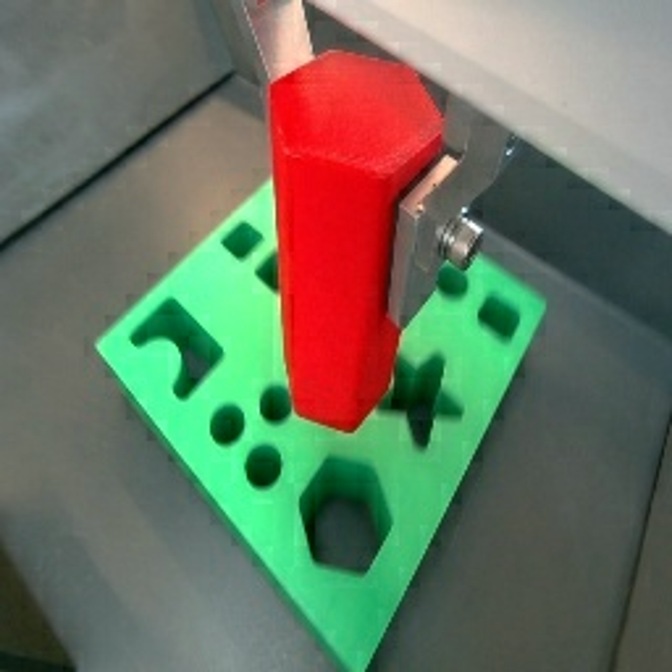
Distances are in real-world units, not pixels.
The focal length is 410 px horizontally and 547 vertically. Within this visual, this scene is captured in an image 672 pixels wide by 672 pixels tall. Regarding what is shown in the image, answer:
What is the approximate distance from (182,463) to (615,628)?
0.277m

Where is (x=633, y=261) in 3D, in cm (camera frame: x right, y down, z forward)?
(24.9, -4.6, 33.0)

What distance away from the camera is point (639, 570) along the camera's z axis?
0.257 m

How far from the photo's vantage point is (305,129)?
113 mm

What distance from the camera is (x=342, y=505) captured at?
279mm

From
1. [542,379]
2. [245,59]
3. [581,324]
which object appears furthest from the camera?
[245,59]

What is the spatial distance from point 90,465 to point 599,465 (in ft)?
1.210

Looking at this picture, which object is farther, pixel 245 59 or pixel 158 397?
pixel 245 59

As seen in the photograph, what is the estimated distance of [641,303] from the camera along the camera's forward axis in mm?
342

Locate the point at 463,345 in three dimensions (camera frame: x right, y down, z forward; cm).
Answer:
(9.3, 0.5, 28.3)

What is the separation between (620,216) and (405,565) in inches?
10.66

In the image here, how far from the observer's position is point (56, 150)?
0.411m

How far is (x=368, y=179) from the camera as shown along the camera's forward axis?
107 millimetres

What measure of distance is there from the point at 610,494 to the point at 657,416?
7.3 cm

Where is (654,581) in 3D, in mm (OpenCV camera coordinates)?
(199, 112, 248)

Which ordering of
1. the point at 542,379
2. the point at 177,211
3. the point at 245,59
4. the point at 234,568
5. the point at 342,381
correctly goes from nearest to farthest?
the point at 342,381 < the point at 234,568 < the point at 542,379 < the point at 177,211 < the point at 245,59

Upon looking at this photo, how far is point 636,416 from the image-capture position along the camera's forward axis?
31.4 centimetres

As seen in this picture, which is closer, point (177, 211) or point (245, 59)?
point (177, 211)

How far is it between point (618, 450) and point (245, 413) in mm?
272

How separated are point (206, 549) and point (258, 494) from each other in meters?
0.063

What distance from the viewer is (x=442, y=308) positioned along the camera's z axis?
0.297 metres

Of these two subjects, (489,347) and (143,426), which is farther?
(143,426)

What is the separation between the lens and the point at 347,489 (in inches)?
10.73
